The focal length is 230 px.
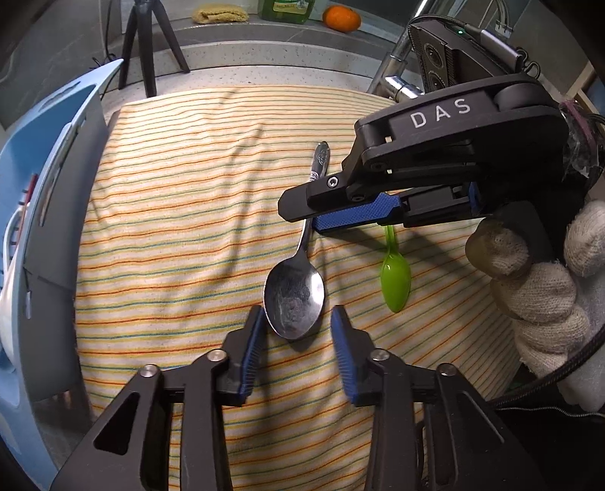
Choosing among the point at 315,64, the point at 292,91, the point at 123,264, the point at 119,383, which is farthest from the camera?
the point at 315,64

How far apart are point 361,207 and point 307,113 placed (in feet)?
0.45

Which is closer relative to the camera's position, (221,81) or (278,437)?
(278,437)

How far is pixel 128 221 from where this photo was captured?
0.409 feet

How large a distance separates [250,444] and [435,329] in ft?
0.46

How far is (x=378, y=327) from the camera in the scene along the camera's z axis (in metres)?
0.13

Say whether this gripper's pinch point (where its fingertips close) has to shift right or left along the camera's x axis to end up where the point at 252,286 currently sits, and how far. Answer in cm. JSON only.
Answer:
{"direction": "left", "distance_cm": 2.6}

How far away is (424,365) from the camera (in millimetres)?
126

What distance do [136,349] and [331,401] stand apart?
110mm

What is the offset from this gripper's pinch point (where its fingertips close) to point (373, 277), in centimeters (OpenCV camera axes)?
(4.9, -1.8, 1.7)

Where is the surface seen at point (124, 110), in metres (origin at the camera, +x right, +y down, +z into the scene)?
(-0.180, -0.146, 0.156)

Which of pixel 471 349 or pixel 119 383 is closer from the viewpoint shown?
pixel 119 383

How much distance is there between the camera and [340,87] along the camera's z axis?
12.84 inches

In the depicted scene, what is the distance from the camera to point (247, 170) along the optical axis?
0.16 m

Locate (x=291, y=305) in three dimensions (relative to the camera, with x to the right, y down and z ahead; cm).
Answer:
(-0.4, 3.0, 12.5)

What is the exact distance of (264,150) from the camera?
6.78 inches

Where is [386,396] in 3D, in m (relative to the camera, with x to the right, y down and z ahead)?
(0.027, 0.045, 0.058)

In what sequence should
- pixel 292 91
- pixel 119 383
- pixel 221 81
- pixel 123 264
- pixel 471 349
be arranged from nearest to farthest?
pixel 119 383
pixel 123 264
pixel 471 349
pixel 292 91
pixel 221 81

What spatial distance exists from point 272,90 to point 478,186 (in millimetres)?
228

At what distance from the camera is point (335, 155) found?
188 millimetres

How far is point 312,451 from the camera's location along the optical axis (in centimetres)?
9.3

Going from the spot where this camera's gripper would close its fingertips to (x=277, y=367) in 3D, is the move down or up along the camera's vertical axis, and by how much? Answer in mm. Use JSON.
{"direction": "down", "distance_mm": 26}

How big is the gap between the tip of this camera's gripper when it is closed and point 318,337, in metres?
0.02

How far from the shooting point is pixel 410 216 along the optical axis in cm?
13.6

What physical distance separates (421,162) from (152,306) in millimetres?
142

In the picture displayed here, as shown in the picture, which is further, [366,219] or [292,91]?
[292,91]

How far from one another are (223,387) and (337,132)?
0.723 feet
